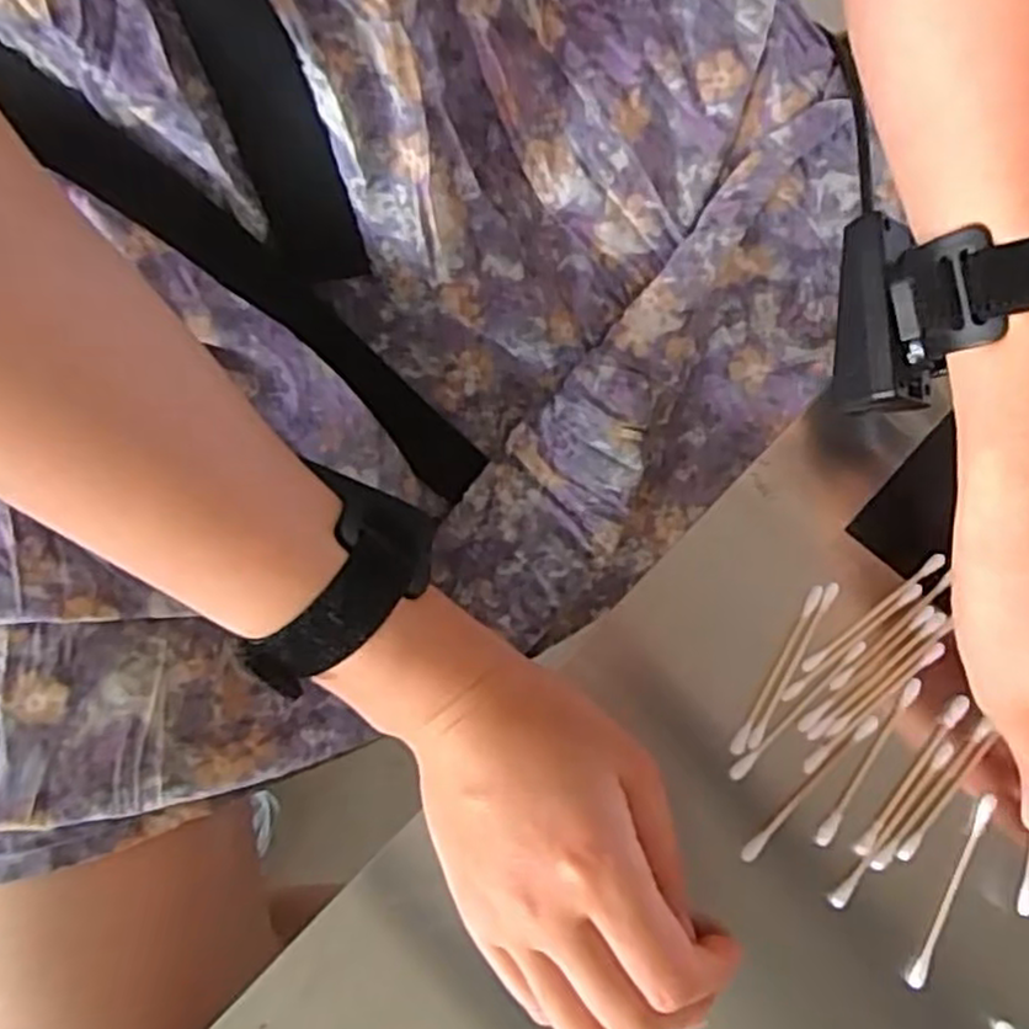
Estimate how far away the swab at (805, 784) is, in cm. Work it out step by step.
Edges: (873, 716), (740, 859)
Actual size ~ 7.2 cm
Size in pixels = sqrt((873 - 740)**2 + (859 - 716)**2) = 195 px
Focal length ~ 880 px
Depth = focal length * actual size / size in pixels = 880 * 7.2 / 195 = 32.5 cm
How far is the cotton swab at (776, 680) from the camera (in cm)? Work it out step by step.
Edges: (827, 584), (736, 756)
Actual size ~ 7.4 cm
Size in pixels = sqrt((827 - 736)**2 + (756 - 584)**2) = 195 px
Depth = focal length * actual size / size in pixels = 880 * 7.4 / 195 = 33.4 cm
